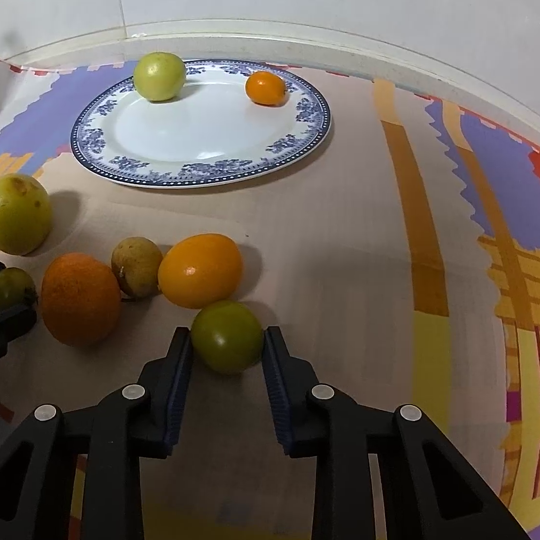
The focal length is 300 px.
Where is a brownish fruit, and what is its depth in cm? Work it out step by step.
Pixel: (136, 273)
Edges: (131, 298), (139, 236)
Span in the image = sqrt((139 - 131)^2 + (298 - 236)^2) = 63 px
Actual span ≈ 2.9 cm
Distance from the camera = focal length * actual span / span in the image = 300 * 2.9 / 63 = 13.8 cm
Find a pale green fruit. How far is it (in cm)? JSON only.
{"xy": [159, 76], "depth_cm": 22.5}
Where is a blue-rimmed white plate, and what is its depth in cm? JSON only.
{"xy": [203, 168], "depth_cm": 17.9}
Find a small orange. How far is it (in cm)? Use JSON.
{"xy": [265, 88], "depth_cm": 22.6}
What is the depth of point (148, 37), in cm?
29.4
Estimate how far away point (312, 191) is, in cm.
17.9
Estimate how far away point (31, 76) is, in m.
0.33
